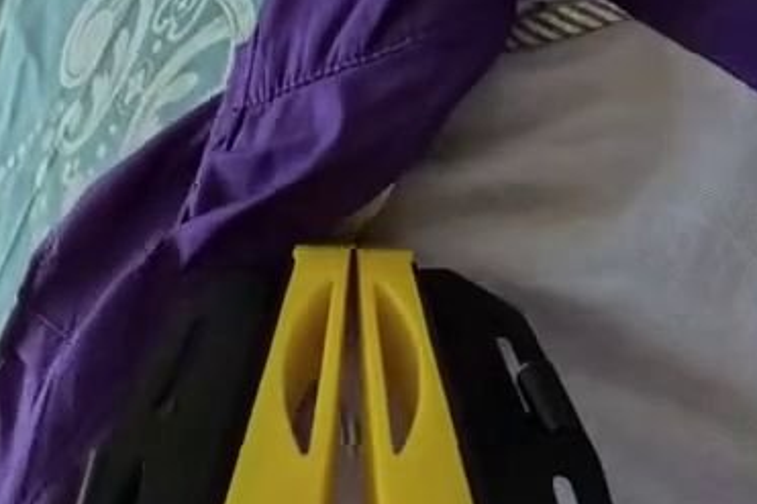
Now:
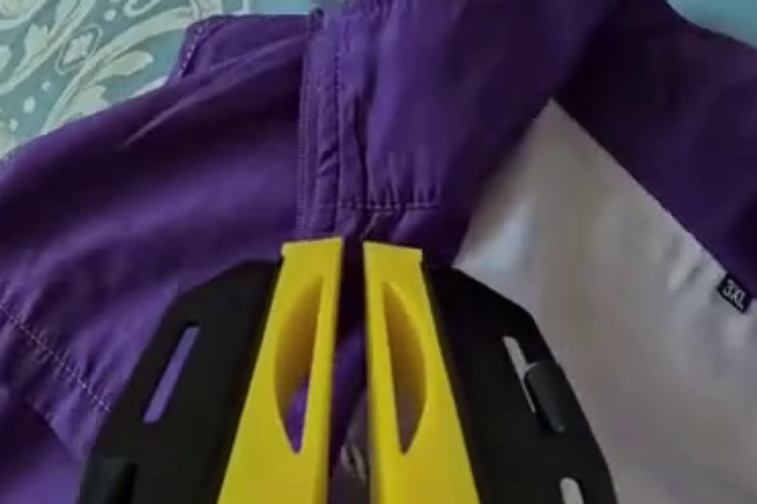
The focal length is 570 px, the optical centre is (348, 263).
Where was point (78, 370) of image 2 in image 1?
hidden
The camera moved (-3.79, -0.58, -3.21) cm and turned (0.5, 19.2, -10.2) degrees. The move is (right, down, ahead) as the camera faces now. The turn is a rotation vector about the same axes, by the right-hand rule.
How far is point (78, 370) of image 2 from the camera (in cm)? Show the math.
Match in image 1: hidden, so can't triangulate
Estimated depth: about 18.9 cm
